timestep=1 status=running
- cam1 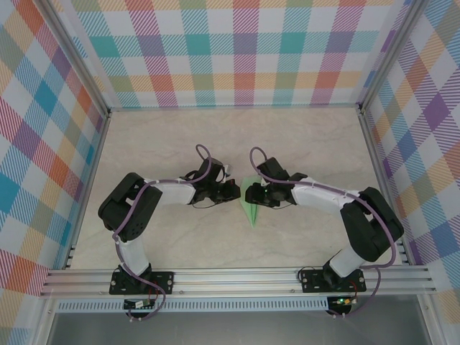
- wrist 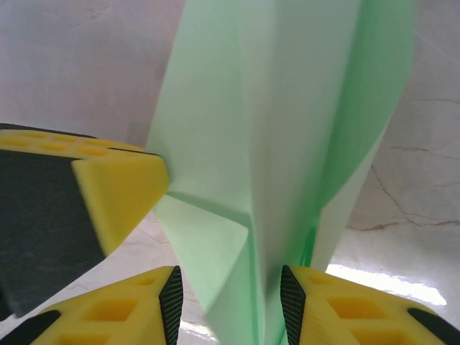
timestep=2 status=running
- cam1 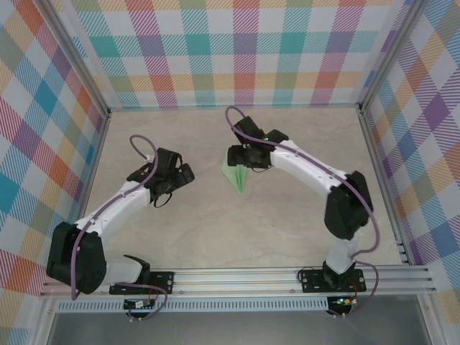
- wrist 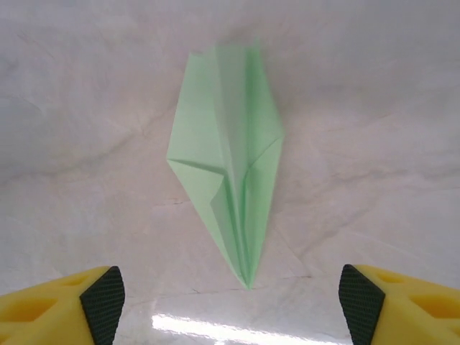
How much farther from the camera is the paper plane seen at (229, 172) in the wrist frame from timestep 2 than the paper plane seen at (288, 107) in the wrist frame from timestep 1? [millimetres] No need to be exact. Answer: 136mm
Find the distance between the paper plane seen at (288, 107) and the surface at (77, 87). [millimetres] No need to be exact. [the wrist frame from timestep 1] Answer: 132mm
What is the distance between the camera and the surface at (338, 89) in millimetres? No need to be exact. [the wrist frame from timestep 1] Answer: 104mm
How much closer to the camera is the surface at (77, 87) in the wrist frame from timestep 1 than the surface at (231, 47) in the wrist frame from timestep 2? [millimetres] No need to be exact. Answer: 72mm
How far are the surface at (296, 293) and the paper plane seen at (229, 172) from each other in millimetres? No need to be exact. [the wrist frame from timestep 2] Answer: 114mm
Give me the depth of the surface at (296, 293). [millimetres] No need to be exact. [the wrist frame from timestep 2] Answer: 231mm
